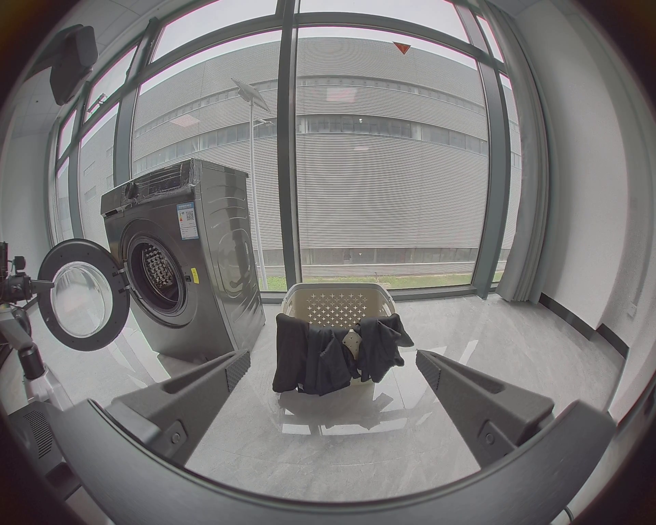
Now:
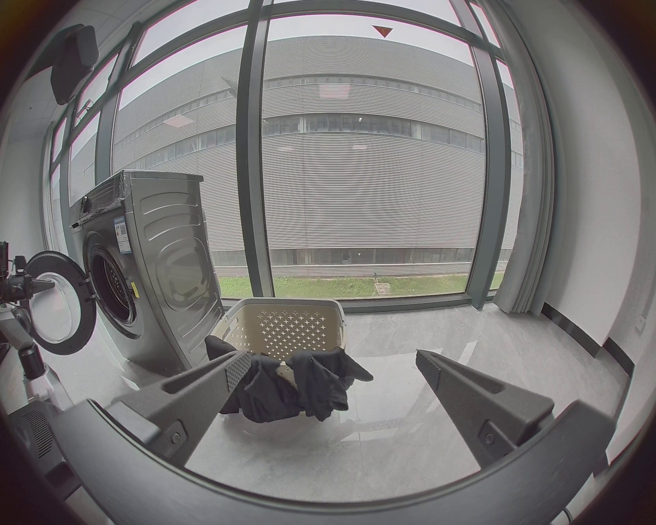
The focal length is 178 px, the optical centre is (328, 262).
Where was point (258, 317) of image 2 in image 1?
[307, 301]
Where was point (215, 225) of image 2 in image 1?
hidden
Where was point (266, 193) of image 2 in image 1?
[300, 192]
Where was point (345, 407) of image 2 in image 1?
[402, 363]
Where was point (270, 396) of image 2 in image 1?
[340, 361]
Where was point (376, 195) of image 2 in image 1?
[397, 197]
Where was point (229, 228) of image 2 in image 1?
[263, 224]
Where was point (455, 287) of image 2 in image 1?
[462, 280]
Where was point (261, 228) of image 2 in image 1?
[296, 224]
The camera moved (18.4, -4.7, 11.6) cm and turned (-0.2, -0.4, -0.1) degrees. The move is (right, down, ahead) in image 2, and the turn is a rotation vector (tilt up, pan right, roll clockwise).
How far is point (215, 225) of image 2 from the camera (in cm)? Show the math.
In image 1: hidden, so can't triangulate
Depth by eye ≈ 97.0 cm
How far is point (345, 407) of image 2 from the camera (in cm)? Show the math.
In image 1: (402, 363)
Lens distortion: too large to triangulate
Depth by eye ≈ 35.4 cm
